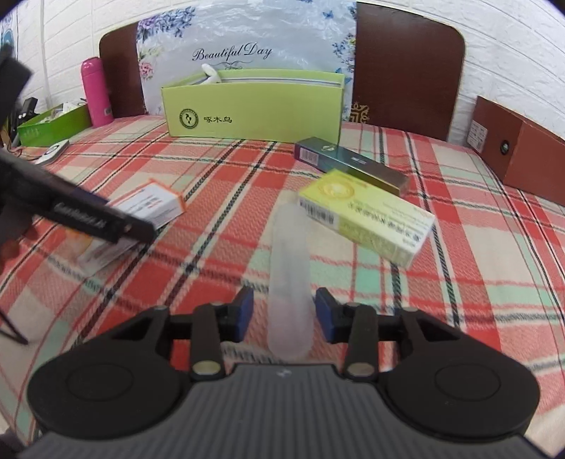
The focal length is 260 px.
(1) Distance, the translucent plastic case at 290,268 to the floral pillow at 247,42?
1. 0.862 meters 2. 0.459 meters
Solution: 2
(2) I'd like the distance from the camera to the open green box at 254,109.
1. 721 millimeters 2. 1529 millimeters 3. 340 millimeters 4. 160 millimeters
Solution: 3
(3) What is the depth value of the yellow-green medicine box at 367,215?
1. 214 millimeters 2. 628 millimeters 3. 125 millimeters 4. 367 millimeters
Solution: 1
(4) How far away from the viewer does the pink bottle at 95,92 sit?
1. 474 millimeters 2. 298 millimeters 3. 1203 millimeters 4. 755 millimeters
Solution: 1
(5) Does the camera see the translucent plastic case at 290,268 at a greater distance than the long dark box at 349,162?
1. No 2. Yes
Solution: 1
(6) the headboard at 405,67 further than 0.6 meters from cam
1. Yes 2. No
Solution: 2
